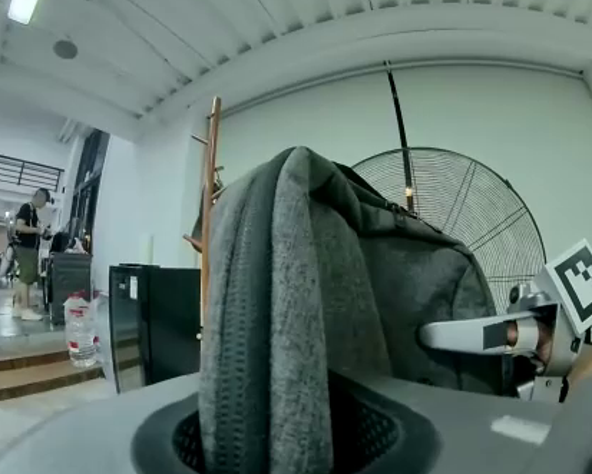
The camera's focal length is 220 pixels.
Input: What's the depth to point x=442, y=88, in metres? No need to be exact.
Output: The camera is 1.27 metres from point x=442, y=88.
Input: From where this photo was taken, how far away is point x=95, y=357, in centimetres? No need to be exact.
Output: I'd say 133 centimetres.
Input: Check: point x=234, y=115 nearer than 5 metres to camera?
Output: Yes
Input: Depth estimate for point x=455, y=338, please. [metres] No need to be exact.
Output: Roughly 0.15 metres from the viewpoint.
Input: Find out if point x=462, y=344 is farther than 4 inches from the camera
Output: Yes
